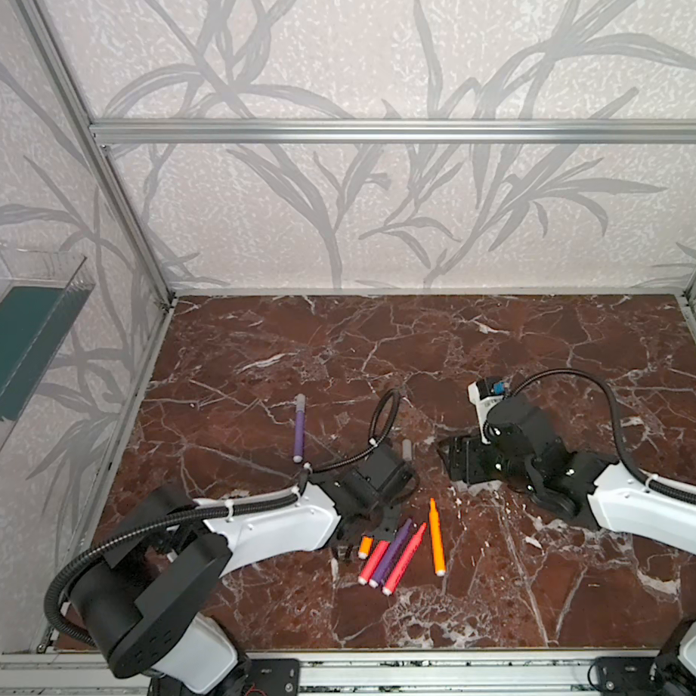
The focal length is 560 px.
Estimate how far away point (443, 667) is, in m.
0.784
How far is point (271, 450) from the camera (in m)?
0.995
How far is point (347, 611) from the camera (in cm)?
82.2
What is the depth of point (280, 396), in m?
1.067
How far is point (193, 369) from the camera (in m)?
1.106
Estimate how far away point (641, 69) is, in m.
0.912
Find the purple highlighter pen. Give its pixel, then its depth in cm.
(299, 442), 99.1 cm
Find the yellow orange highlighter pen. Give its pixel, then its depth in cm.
(436, 533), 88.4 cm
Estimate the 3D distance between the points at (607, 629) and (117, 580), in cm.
67.2
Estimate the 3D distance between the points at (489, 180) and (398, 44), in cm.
30.5
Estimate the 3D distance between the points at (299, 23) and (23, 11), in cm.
38.9
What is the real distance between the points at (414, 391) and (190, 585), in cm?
67.4
